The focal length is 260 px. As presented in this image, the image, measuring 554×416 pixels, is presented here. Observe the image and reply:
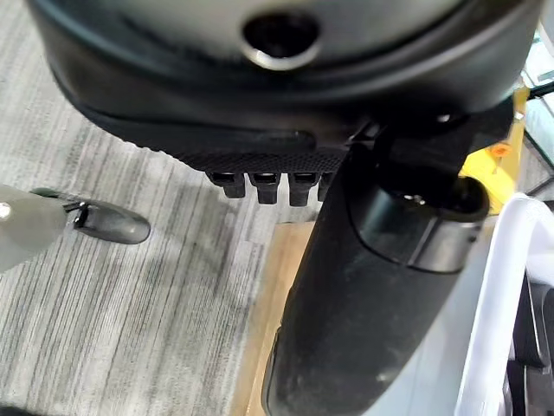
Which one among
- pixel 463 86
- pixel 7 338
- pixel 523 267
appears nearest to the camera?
pixel 463 86

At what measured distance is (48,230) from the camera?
1.116ft

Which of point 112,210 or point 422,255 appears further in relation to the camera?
point 112,210

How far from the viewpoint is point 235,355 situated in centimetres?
59.4

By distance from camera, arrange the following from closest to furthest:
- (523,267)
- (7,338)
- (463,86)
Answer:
1. (463,86)
2. (523,267)
3. (7,338)

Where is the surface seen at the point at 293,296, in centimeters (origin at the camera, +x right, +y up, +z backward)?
(0.1, -2.4, -8.2)

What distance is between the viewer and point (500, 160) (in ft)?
2.583

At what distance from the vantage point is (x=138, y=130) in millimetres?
61

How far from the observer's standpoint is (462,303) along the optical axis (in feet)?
0.860

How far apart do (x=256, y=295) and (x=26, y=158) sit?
49.9 centimetres

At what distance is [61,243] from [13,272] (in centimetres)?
8.3

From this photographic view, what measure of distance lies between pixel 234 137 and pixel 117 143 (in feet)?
1.808

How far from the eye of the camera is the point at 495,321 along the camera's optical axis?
22.8cm

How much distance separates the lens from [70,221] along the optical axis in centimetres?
45.8

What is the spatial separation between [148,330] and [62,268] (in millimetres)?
189

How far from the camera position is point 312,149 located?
6.9 cm

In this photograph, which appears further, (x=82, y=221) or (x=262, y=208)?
(x=262, y=208)

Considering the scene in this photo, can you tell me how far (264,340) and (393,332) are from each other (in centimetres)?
54.1

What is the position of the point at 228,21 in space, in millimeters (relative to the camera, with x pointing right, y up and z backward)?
(-10, 32, -42)

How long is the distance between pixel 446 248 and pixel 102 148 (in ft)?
1.941

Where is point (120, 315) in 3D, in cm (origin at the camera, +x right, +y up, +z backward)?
(-32.1, -18.0, -50.2)

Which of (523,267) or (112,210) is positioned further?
(112,210)

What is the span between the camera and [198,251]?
56.0cm
